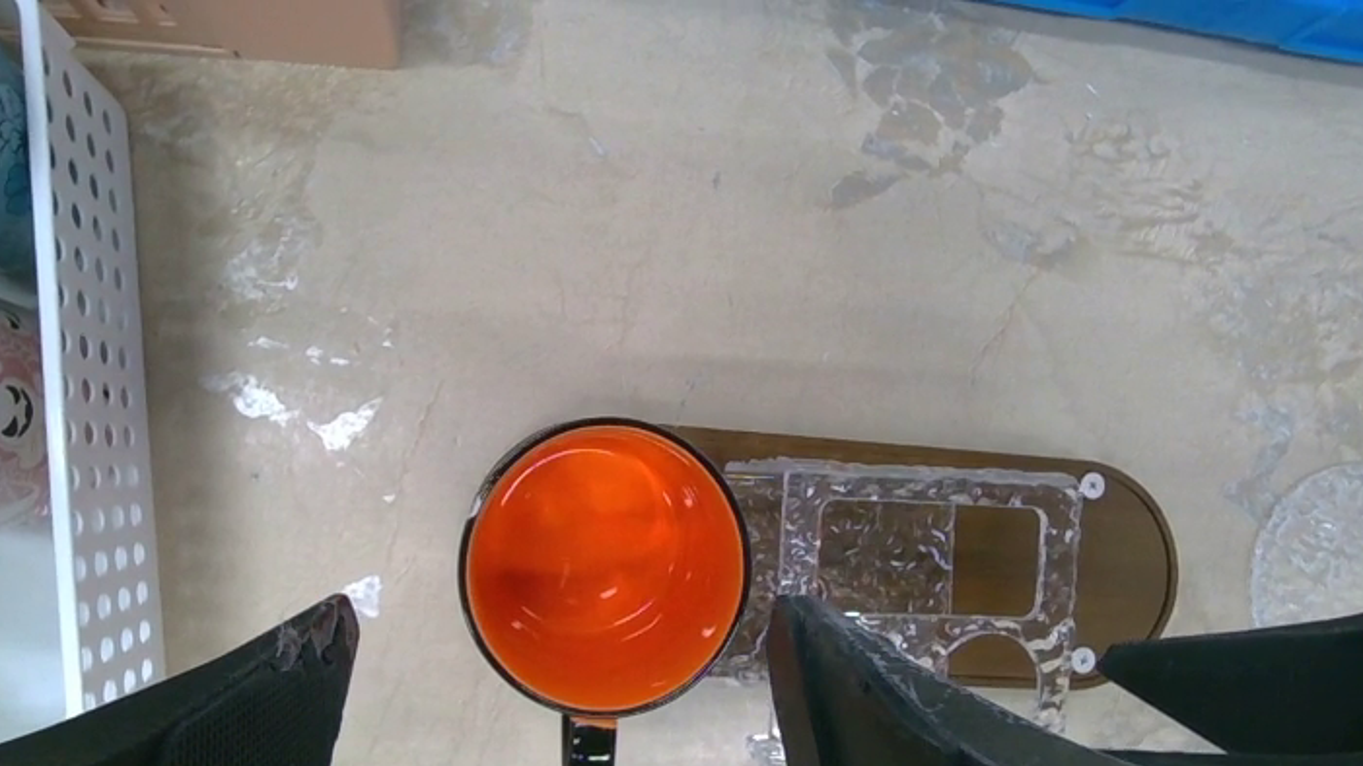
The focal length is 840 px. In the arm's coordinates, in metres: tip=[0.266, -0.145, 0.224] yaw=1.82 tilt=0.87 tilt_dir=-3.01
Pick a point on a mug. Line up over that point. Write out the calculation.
Mug: pixel (607, 574)
Going straight down, the gripper lands at: (541, 551)
Error right in the picture ≈ 0.026 m
Error up in the picture ≈ -0.009 m
Picture right, in the arm's axes = (cos(yaw), sin(yaw)) = (cos(1.82), sin(1.82)) = (-0.247, 0.969)
Picture up, in the arm's axes = (-sin(yaw), cos(yaw)) = (-0.969, -0.247)
Move = error right × picture right + error up × picture up = 0.026 × (-0.247, 0.969) + (-0.009) × (-0.969, -0.247) = (0.002, 0.027) m
New position = tip + move = (0.266, -0.145) + (0.002, 0.027) = (0.268, -0.118) m
Distance to move = √(0.002² + 0.027²) = 0.027 m
Lined up to begin with (within 0.02 m)? 0.027 ≥ 0.02, so no
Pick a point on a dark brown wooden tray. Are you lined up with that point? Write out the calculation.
Dark brown wooden tray: pixel (1128, 553)
Going straight down, the gripper lands at: (541, 551)
Error right in the picture ≈ 0.256 m
Error up in the picture ≈ -0.003 m
Picture right, in the arm's axes = (cos(yaw), sin(yaw)) = (cos(1.82), sin(1.82)) = (-0.247, 0.969)
Picture up, in the arm's axes = (-sin(yaw), cos(yaw)) = (-0.969, -0.247)
Move = error right × picture right + error up × picture up = 0.256 × (-0.247, 0.969) + (-0.003) × (-0.969, -0.247) = (-0.060, 0.249) m
New position = tip + move = (0.266, -0.145) + (-0.060, 0.249) = (0.206, 0.104) m
Distance to move = √((-0.060)² + 0.249²) = 0.256 m
Lined up (within 0.02 m)? 0.256 ≥ 0.02, so no
